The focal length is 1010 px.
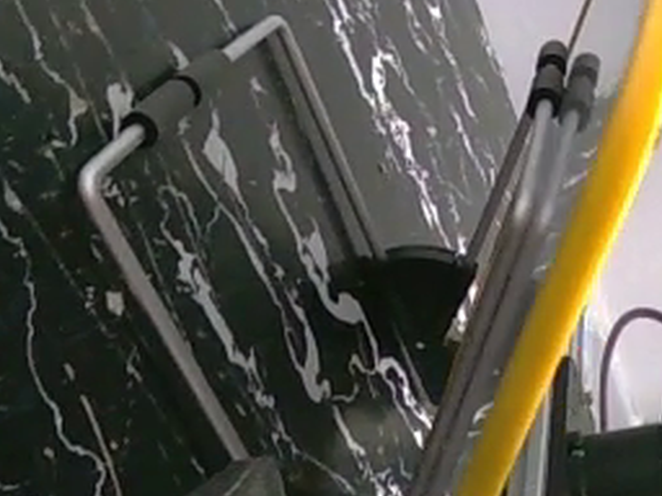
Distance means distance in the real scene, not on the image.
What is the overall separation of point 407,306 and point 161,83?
15.5 centimetres

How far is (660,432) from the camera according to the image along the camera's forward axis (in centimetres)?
58.7

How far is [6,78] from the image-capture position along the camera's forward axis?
0.239 m

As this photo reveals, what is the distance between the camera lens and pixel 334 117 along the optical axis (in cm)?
41.2

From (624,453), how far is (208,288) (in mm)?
380

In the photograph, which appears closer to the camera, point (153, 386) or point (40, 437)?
point (40, 437)

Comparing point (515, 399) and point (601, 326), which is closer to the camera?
point (515, 399)

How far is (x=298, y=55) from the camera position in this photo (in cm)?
39.4

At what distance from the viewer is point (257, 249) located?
1.062 ft

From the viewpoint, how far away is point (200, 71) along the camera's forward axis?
1.045ft

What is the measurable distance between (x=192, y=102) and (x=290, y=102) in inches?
2.78

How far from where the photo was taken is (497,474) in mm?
132

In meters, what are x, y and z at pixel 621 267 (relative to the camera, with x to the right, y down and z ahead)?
(0.261, 0.016, 0.882)

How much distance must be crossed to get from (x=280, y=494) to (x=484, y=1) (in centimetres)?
65.4

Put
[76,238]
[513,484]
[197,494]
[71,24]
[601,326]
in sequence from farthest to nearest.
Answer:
[601,326]
[513,484]
[71,24]
[76,238]
[197,494]

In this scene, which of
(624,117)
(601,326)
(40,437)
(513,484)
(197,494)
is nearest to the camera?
(624,117)

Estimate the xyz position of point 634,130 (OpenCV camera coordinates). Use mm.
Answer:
(33, -13, 108)

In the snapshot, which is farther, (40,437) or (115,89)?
(115,89)

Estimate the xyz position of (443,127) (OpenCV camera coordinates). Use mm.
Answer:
(62, -65, 554)

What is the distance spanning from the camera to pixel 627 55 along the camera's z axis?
0.114 meters

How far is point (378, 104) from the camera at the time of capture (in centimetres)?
46.7

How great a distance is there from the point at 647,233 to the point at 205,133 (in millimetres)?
629

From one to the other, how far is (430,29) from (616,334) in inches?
15.24
